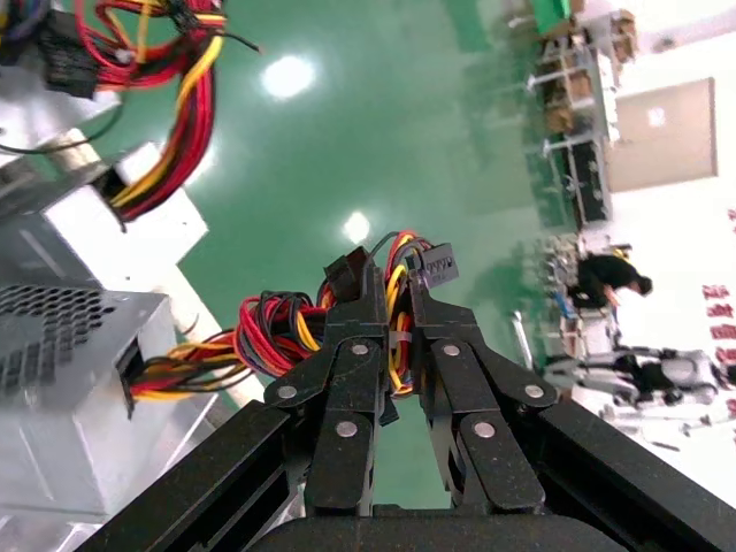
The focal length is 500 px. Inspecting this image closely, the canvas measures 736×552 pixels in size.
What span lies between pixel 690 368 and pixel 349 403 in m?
3.832

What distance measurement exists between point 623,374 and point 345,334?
3.785 metres

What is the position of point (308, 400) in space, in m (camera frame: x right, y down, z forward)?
(-0.012, 0.025, 0.099)

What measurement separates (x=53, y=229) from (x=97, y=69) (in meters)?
0.074

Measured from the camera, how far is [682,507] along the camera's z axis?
7.3 centimetres

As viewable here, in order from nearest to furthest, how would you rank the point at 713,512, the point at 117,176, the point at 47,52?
the point at 713,512 < the point at 47,52 < the point at 117,176

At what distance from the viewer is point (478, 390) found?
0.325 feet

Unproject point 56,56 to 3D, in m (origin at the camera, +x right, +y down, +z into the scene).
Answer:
(-0.132, -0.093, 0.210)

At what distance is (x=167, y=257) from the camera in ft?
0.948

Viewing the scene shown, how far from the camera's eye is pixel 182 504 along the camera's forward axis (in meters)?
0.074

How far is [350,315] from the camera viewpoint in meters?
0.130

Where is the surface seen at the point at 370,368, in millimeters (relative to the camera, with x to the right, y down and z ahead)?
(1, 20, 107)

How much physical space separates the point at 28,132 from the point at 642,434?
13.317 feet

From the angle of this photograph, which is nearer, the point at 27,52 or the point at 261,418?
the point at 261,418

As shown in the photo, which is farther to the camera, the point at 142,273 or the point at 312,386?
the point at 142,273

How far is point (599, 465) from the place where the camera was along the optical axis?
8.3 cm

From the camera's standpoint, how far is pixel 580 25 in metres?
4.979

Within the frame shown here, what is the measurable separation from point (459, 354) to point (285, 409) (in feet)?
0.132

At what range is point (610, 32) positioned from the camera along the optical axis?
4982 mm

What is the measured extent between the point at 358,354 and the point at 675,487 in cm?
6.3

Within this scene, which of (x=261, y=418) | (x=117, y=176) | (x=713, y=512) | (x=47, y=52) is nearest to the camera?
(x=713, y=512)

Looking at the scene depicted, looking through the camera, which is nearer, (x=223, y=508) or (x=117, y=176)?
(x=223, y=508)

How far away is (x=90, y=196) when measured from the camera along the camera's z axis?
24.1cm
